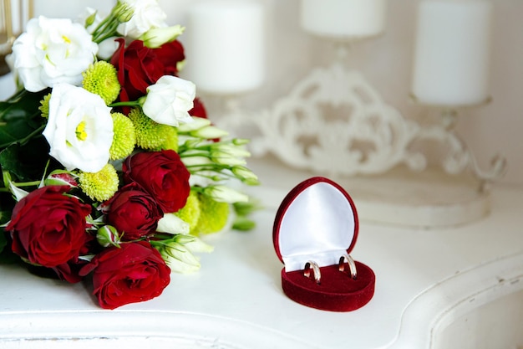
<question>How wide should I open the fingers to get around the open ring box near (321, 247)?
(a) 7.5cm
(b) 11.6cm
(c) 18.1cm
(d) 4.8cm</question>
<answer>(d) 4.8cm</answer>
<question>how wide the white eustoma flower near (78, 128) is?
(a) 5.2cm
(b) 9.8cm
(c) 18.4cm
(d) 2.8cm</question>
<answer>(a) 5.2cm</answer>
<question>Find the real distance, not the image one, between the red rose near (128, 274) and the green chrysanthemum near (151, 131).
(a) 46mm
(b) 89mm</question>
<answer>(b) 89mm</answer>
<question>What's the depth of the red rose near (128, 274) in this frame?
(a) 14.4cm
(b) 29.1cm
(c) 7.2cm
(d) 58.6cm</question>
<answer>(d) 58.6cm</answer>
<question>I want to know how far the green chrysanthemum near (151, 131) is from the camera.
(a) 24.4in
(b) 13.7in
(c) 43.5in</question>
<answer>(a) 24.4in</answer>
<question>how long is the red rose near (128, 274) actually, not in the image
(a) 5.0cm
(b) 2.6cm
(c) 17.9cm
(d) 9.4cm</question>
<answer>(a) 5.0cm</answer>
